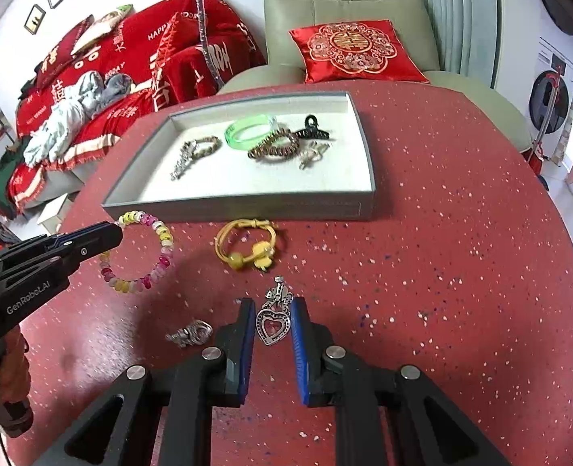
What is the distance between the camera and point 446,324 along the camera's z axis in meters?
0.147

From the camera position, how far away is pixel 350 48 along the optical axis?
631 millimetres

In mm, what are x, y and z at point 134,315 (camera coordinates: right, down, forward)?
(-135, 73, 183)

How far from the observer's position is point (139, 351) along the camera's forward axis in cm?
16.2

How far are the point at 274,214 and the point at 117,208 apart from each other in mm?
177

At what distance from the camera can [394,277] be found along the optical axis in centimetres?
17.7

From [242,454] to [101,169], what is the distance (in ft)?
1.627

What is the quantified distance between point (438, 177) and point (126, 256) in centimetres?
35.2

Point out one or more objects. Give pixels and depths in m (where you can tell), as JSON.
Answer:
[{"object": "table", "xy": [459, 271], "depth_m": 0.169}, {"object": "bangle", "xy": [247, 131]}, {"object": "yellow tie", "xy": [247, 242]}]

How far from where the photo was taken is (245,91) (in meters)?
0.446

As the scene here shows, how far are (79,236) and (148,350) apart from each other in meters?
0.106

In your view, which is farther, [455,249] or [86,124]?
[86,124]

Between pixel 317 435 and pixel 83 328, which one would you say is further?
pixel 83 328

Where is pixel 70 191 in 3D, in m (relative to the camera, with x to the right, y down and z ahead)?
(-1.364, -0.288, 1.114)

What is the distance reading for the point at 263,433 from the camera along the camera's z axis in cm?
12.1

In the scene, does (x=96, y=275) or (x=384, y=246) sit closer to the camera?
(x=384, y=246)

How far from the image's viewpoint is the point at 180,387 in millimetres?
54

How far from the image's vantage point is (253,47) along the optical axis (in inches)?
44.27
